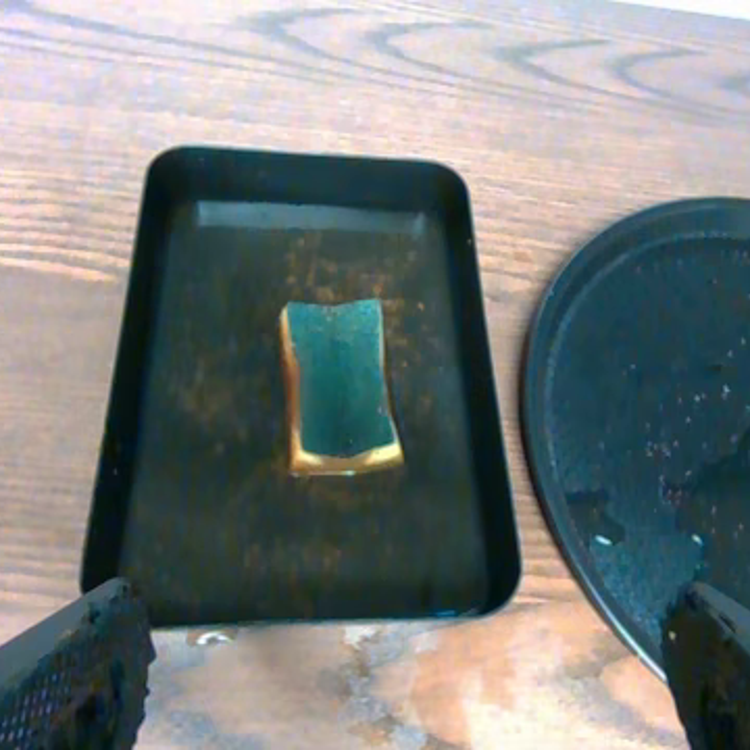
Query: Going by the picture, should the tray seen at [244, 542] be shifted right or left to make it more off-centre?
Result: left
Query: If the tray seen at [244, 542] were pushed to the right in the image, would it end up nearer the photo's centre?
Result: yes
Query: Is the tray seen at [244, 542] less likely than the sponge to fit entirely within the robot hand?
Result: yes
